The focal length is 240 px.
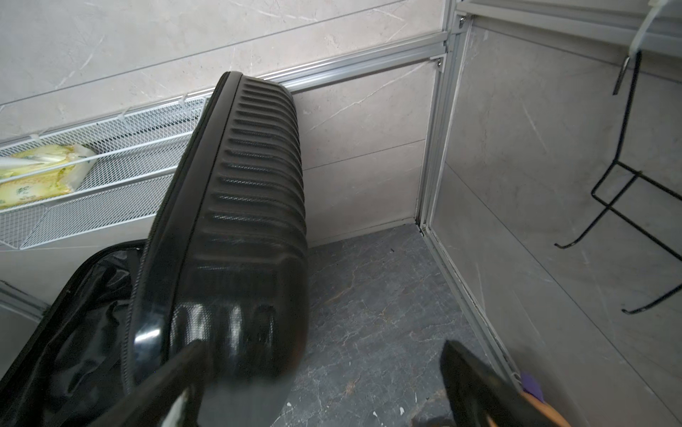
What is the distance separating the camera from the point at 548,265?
1.181ft

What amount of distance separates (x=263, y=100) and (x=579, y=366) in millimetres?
557

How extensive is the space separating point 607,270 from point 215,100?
495mm

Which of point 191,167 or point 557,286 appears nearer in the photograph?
point 191,167

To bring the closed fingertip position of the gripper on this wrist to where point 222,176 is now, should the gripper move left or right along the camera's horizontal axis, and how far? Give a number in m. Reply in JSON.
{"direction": "left", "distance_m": 0.085}

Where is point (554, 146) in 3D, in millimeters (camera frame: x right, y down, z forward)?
(297, -82, 315)

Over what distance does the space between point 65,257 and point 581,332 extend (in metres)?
1.083

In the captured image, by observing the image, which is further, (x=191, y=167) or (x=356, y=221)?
(x=356, y=221)

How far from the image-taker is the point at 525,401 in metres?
0.061

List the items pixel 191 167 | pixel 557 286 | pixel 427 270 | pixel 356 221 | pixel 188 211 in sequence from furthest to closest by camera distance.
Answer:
pixel 356 221, pixel 427 270, pixel 557 286, pixel 191 167, pixel 188 211

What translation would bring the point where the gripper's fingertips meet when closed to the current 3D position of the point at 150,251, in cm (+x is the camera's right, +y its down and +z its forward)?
(-10.4, -3.0, 4.2)

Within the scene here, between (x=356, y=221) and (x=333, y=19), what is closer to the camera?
(x=333, y=19)

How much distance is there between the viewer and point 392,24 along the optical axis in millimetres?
409

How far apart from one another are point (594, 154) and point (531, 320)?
275 millimetres

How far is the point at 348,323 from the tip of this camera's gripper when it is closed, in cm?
47.7

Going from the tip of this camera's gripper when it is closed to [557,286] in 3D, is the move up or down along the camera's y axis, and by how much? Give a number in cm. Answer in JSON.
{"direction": "down", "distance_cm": 5.0}

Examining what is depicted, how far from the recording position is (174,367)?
0.078 m

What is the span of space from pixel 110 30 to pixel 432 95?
56.4cm

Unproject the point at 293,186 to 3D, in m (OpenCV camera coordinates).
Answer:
(-0.032, -0.022, 0.212)

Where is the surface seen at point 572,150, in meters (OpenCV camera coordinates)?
(0.301, -0.073, 0.295)

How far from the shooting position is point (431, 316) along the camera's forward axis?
1.708 feet

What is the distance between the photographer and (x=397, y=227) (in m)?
0.696

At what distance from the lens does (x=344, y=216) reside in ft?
2.185

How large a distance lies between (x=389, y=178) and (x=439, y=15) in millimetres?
309

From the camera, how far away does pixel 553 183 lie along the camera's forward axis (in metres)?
0.327

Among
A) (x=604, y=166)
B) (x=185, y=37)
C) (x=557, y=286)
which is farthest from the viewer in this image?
(x=185, y=37)

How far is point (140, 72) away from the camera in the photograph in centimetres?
40.6
